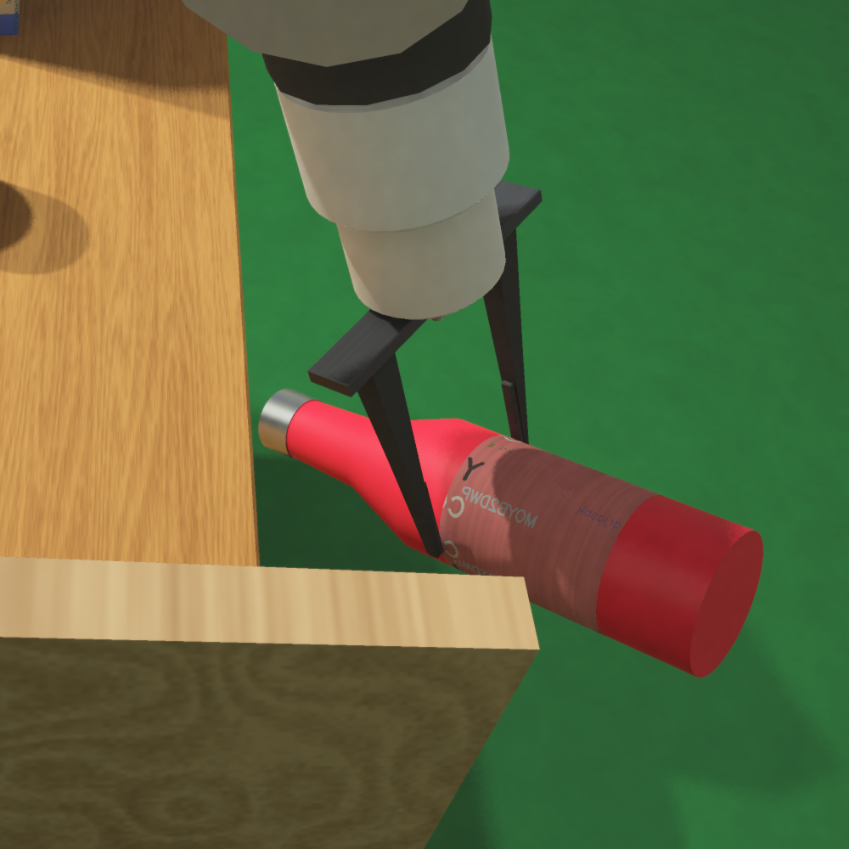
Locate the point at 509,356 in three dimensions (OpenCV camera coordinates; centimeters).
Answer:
(3.5, -2.8, 54.1)

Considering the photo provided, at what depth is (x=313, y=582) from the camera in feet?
0.980

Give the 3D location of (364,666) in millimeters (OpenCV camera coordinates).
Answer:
(-13, 54, 297)

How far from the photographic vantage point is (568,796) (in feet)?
4.345

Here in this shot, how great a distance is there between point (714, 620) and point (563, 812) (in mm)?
871

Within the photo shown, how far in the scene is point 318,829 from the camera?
1.176 feet

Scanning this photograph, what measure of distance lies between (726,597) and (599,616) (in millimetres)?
48

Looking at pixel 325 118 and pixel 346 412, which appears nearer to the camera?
pixel 325 118

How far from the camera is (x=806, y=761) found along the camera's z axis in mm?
1427

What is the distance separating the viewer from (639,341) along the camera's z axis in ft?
5.992

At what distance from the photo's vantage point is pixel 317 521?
1.475m

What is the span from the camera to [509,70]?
2211 mm

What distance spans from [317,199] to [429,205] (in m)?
0.039

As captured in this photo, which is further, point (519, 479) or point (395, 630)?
point (519, 479)

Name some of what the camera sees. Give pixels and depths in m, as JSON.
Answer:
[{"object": "bottle", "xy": [548, 529], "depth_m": 0.515}]

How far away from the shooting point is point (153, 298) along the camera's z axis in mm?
722

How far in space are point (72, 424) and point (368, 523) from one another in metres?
0.856

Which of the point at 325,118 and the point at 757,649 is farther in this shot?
the point at 757,649
